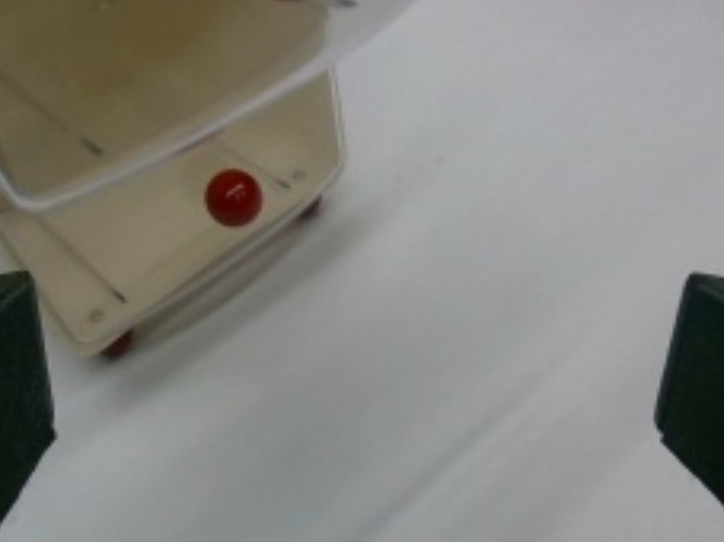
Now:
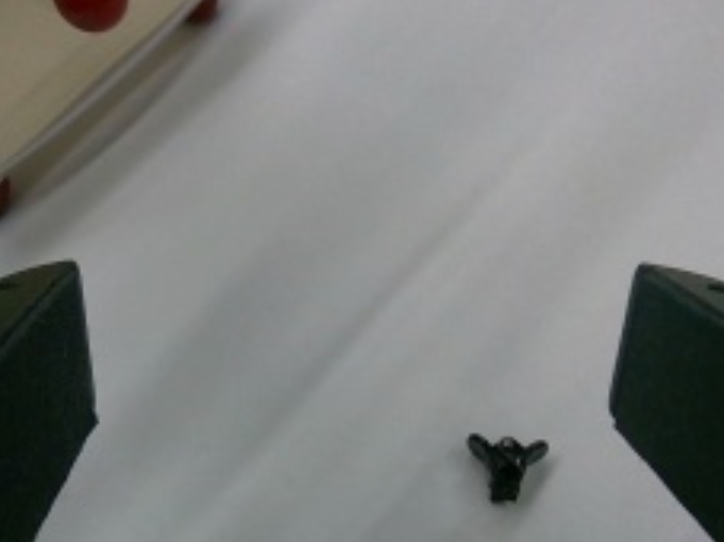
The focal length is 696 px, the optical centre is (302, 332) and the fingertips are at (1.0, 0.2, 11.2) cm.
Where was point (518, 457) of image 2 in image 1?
out of view
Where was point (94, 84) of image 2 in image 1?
[218, 261]
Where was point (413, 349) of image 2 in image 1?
[464, 512]
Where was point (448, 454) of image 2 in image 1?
out of view
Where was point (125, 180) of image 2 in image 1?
[228, 339]
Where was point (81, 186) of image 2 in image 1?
[190, 339]
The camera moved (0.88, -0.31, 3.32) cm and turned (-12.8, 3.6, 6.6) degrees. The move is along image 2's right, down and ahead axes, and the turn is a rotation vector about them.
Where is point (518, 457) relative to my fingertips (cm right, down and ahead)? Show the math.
In image 1: out of view, so can't triangulate
Depth: about 14.3 cm
Right of the camera = (x - centre x) * depth / focal length = (518 - 302) * 14.3 / 696 = 4.4 cm
Down from the camera = (y - centre y) * depth / focal length = (457 - 332) * 14.3 / 696 = 2.6 cm
Offset = (right, down, depth) - fingertips = (4.4, 2.6, 14.3) - (1.0, 0.2, 11.2) = (3.4, 2.4, 3.1) cm
Between the fingers? no
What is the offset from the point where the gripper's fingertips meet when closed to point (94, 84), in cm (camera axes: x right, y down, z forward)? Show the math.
In image 1: (218, 261)
Lens distortion: small
With the camera's turn undone = (218, 261) rotated by (12.8, -3.6, -6.6) degrees = (151, 110)
Disparity in x = 151 - 94 = 57 px
Pixels from centre = 151 - 302 = -151 px
Depth = (focal length * move right - pixels from centre * move ahead) / disparity = (696 * 0.88 - (-151) * 3.32) / 57 = (612.48 - (-501.32)) / 57 = 1113.8 / 57 = 19.5 cm
Right of the camera = (x - centre x) * depth / focal length = (94 - 302) * 19.5 / 696 = -5.8 cm
Down from the camera = (y - centre y) * depth / focal length = (84 - 332) * 19.5 / 696 = -6.9 cm
Offset = (right, down, depth) - fingertips = (-5.8, -6.9, 19.5) - (1.0, 0.2, 11.2) = (-6.8, -7.1, 8.3) cm
Between the fingers? no
